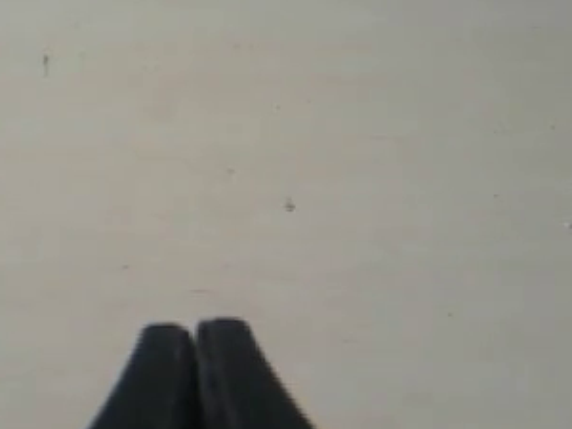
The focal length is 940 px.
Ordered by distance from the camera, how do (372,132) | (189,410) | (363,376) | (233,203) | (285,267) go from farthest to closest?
(372,132) > (233,203) > (285,267) > (363,376) > (189,410)

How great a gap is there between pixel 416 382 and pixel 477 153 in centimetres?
15.4

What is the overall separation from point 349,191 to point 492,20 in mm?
200

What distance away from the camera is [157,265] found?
1.295 feet

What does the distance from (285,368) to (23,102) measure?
226 millimetres

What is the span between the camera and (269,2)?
0.59 meters

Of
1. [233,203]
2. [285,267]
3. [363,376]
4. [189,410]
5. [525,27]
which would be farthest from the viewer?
[525,27]

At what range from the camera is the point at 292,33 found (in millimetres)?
559

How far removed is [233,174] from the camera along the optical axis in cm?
44.7

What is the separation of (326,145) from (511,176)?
3.43 inches

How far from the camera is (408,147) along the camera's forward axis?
1.540 ft

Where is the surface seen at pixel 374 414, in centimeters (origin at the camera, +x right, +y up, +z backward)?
(3.0, -6.9, -34.1)

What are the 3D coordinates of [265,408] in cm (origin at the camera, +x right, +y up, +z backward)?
(-0.2, -1.9, -9.5)

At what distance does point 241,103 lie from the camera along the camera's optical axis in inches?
19.54

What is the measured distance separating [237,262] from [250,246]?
12 mm

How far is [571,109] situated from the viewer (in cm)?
50.3

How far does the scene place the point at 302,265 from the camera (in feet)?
1.31

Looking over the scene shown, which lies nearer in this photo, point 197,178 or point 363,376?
point 363,376

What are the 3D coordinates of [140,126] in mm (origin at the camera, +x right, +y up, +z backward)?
(-74, 45, -475)

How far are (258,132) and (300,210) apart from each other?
66 millimetres

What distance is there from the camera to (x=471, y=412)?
34.5 centimetres

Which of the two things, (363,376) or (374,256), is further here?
(374,256)

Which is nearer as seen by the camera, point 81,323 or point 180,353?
point 180,353
